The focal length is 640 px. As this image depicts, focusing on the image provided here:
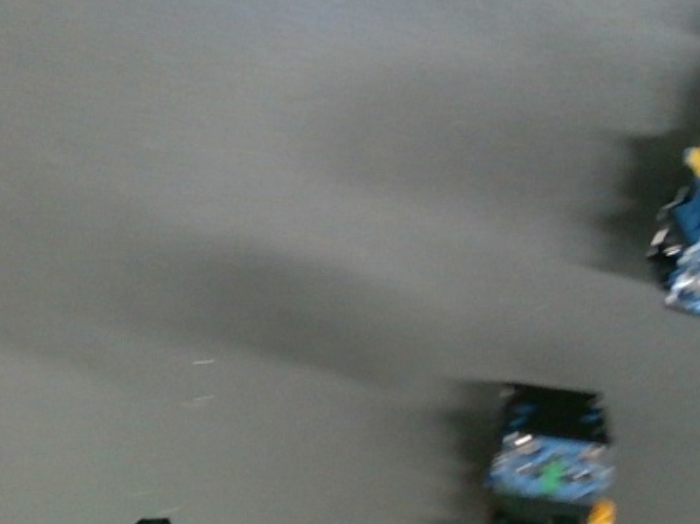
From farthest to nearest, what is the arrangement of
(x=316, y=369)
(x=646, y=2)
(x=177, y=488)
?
1. (x=177, y=488)
2. (x=316, y=369)
3. (x=646, y=2)

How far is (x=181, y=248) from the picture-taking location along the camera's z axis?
0.220 metres

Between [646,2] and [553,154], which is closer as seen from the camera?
[646,2]

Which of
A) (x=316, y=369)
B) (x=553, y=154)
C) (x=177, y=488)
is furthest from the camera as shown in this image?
(x=177, y=488)

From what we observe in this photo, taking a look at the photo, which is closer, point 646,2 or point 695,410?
point 646,2

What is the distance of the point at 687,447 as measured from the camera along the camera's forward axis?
217 millimetres

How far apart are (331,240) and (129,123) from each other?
0.070 m

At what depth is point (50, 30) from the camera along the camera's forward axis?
0.642 ft

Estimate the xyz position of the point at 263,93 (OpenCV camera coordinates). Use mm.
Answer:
(-24, -48, 191)

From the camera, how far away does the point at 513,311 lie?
0.207 meters

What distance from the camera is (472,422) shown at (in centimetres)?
22.9

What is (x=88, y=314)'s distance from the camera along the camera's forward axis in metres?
0.239

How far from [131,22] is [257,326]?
0.101m

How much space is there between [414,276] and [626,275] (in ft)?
0.219

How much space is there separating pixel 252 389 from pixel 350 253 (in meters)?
0.070

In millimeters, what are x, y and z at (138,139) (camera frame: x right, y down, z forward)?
(-64, -37, 205)

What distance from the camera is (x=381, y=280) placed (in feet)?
0.692

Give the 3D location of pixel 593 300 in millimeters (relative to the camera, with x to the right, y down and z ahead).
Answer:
(78, 12, 200)

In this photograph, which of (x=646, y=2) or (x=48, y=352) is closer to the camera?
(x=646, y=2)

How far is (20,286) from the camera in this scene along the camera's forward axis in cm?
23.9

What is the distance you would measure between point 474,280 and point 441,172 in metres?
0.037

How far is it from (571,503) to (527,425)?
1.20 inches

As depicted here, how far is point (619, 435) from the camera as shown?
0.220 meters
